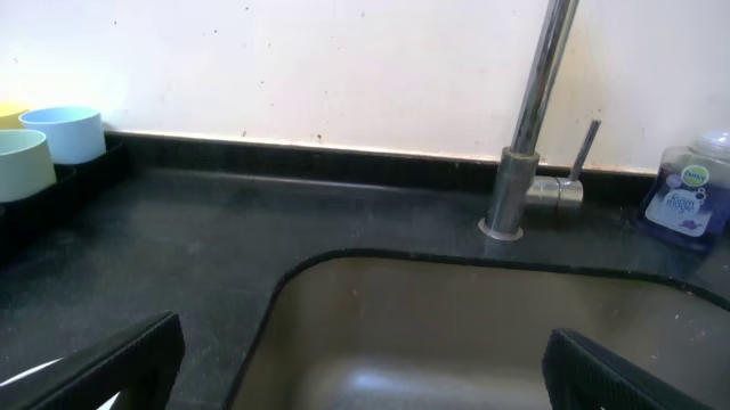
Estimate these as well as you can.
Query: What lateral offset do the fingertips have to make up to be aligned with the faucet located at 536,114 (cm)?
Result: right: 16.0
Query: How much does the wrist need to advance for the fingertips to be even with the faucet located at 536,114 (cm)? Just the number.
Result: 28.9
